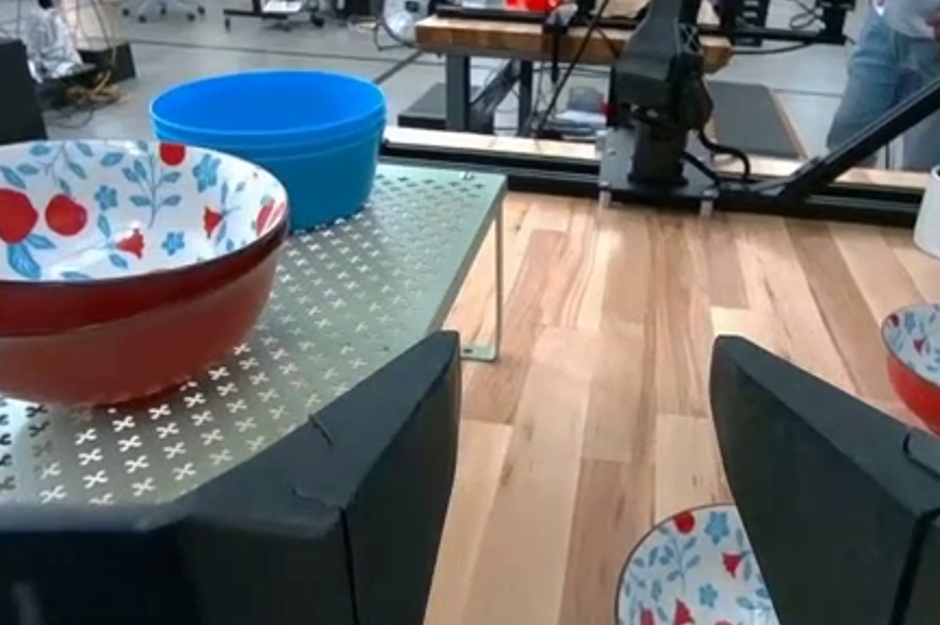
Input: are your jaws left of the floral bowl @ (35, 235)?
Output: no
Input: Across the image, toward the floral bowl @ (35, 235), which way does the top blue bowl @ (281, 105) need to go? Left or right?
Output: left
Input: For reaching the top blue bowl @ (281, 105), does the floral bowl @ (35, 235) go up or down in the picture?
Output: up
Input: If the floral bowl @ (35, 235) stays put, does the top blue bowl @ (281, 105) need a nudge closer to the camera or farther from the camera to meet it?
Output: closer
